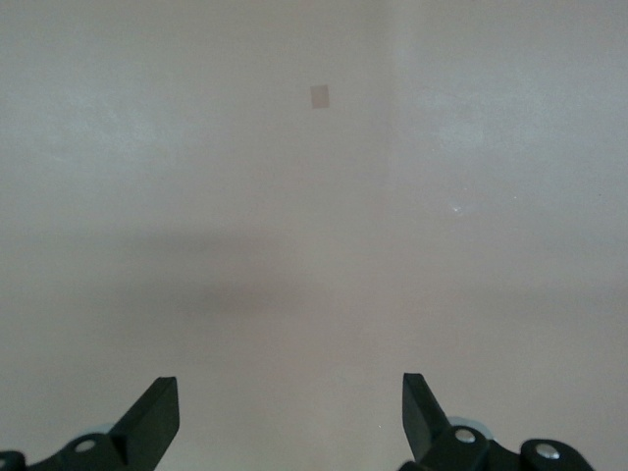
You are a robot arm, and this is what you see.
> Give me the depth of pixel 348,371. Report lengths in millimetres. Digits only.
590
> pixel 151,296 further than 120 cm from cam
No
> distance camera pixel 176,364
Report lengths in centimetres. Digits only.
60.3
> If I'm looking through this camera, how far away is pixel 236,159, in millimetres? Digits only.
541
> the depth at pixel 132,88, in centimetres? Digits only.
53.1
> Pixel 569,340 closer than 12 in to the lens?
No
